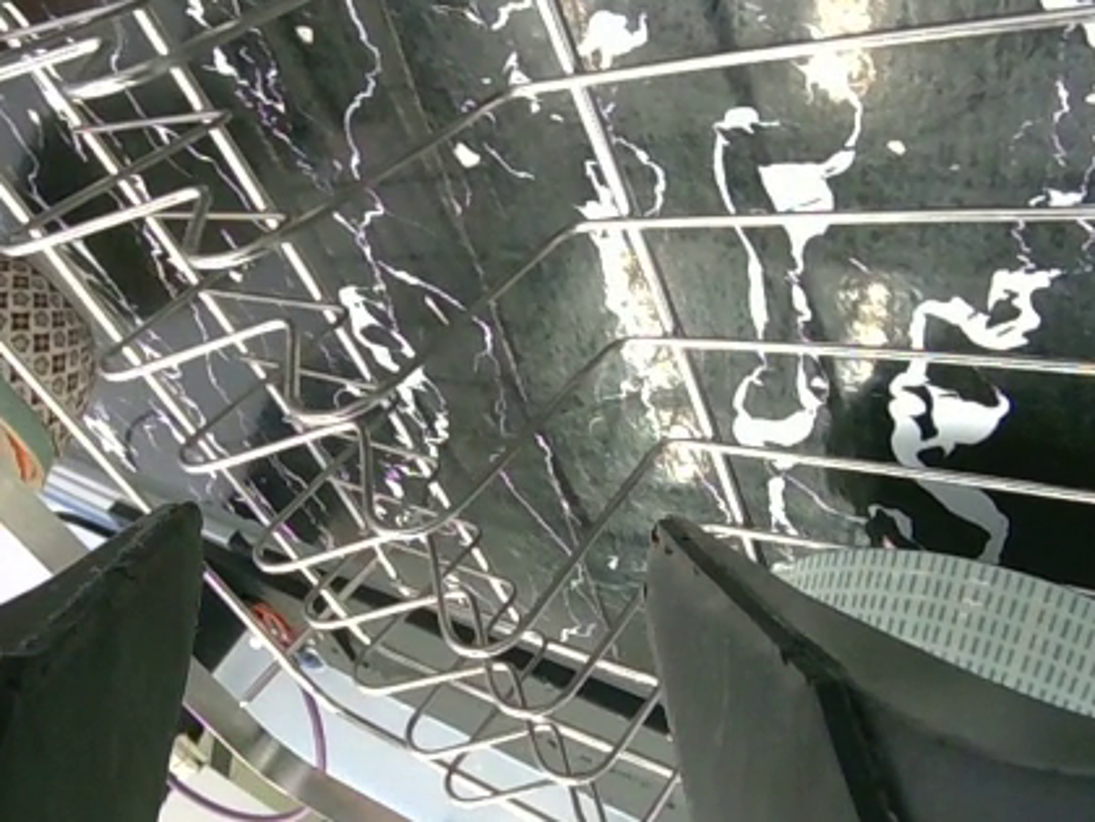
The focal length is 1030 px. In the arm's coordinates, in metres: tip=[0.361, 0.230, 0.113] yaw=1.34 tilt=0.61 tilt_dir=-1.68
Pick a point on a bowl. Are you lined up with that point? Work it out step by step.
Bowl: pixel (1038, 638)
Where the gripper would land if lowered straight down: (718, 141)
Gap right in the image ~ 0.094 m
Gap up in the image ~ -0.050 m
Image right, in the arm's axes = (cos(yaw), sin(yaw)) = (cos(1.34), sin(1.34)) = (0.229, 0.973)
Image up, in the arm's axes = (-sin(yaw), cos(yaw)) = (-0.973, 0.229)
Move = gap right * image right + gap up * image up = 0.094 * (0.229, 0.973) + (-0.050) * (-0.973, 0.229) = (0.070, 0.080) m
Goal = tip + move = (0.361, 0.230) + (0.070, 0.080) = (0.431, 0.310) m
Distance to move = sqrt(0.070**2 + 0.080**2) = 0.106 m
Lined up (within 0.02 m)? 0.106 >= 0.02, so no
